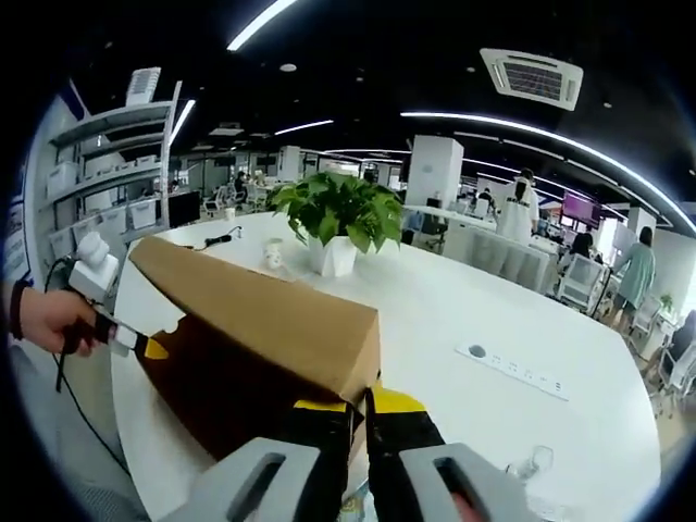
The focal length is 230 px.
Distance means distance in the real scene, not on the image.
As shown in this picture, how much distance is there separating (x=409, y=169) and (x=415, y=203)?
944 mm

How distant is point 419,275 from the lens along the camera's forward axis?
764 mm

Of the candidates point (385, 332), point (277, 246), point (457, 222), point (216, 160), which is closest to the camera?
point (385, 332)

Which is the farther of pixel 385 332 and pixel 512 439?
pixel 385 332

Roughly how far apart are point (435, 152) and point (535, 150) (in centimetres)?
263.1

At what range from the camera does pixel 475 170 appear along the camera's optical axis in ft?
18.75

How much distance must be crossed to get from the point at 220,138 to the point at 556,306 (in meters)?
7.13

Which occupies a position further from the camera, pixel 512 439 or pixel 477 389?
pixel 477 389

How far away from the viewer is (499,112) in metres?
2.55

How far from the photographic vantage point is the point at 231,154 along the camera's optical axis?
16.633 ft

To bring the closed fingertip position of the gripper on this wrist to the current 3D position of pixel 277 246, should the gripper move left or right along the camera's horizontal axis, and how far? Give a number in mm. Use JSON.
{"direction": "left", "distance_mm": 263}

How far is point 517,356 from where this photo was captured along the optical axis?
0.40 m

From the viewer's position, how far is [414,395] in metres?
0.31

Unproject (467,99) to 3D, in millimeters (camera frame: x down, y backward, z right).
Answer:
(-2974, -2570, 1767)

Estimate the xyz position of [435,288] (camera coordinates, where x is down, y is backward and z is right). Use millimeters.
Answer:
(25, -679, 234)

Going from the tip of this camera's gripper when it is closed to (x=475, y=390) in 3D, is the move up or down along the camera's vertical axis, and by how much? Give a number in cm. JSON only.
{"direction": "down", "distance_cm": 12.9}

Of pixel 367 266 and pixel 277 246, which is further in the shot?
pixel 367 266

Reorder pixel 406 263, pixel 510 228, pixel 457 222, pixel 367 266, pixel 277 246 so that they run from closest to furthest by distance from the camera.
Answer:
pixel 277 246 < pixel 367 266 < pixel 406 263 < pixel 510 228 < pixel 457 222

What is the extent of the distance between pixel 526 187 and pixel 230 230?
8.870 ft

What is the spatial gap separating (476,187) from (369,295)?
22.710ft

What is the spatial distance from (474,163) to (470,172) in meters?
0.32

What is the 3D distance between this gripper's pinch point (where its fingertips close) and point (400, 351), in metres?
0.29

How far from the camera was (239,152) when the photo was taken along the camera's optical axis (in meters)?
5.21

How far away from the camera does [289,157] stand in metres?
5.69

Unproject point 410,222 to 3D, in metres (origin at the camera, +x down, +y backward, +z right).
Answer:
(-1.137, -4.312, 1.001)

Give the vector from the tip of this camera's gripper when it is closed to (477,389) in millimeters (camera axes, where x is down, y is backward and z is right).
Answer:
(129, -191, 189)

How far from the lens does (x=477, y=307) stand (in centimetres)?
59.1
